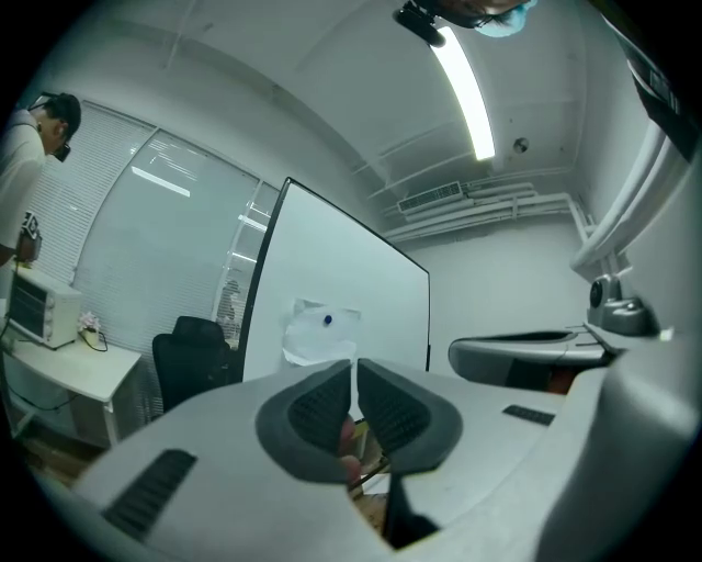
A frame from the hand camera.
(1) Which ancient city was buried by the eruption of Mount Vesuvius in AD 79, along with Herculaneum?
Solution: Pompeii was buried by that eruption.
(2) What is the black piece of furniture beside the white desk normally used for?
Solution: It is an office chair, normally used for sitting at a desk.
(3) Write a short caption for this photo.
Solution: A wide-angle view past a pair of dark gripper jaws shows an indoor room with a whiteboard, a desk and a person standing on the left.
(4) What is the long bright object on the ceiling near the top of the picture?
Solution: It is a ceiling light that is switched on.
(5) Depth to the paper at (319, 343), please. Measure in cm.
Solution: 50.4 cm
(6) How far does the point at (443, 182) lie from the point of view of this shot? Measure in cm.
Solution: 190.5 cm
